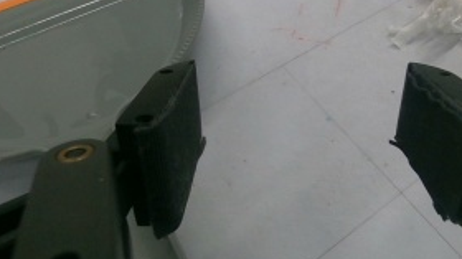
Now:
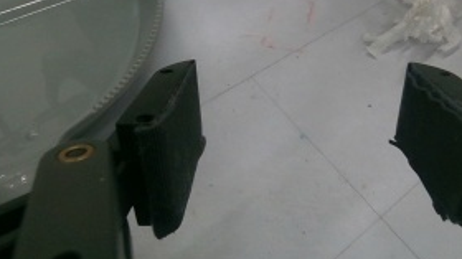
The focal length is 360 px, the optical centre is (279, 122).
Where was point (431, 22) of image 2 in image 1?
[454, 13]
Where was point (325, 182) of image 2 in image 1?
[349, 160]
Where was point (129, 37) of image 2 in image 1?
[173, 31]
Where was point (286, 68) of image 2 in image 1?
[314, 58]
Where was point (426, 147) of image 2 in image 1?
on the gripper
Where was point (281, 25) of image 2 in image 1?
[310, 19]
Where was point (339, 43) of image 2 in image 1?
[364, 35]
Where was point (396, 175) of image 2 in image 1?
hidden
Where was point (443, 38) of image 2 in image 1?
out of view
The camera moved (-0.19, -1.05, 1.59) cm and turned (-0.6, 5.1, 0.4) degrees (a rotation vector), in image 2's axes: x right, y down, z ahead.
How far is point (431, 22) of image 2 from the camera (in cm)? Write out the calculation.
Match in image 1: (454, 13)
Lens distortion: small
With the camera's turn undone = (454, 13) rotated by (0.6, -5.1, -0.4) degrees = (416, 12)
Disparity in x = 416 − 431 = -15 px
Pixels from centre = 416 − 279 = 137 px
Depth = (focal length × move right − pixels from centre × move ahead) / disparity = (360 × (-0.19) − 137 × 1.59) / (-15) = (-68.4 − 217.83) / (-15) = -286.23 / (-15) = 19.1 cm
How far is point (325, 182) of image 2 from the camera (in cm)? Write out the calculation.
Match in image 1: (349, 160)
Lens distortion: small
With the camera's turn undone = (349, 160) rotated by (0.6, -5.1, -0.4) degrees = (316, 155)
Disparity in y = 155 − 182 = -27 px
Pixels from centre = 155 − 122 = 33 px
Depth = (focal length × move down − pixels from centre × move ahead) / disparity = (360 × (-1.05) − 33 × 1.59) / (-27) = (-378 − 52.47) / (-27) = -430.47 / (-27) = 15.9 cm
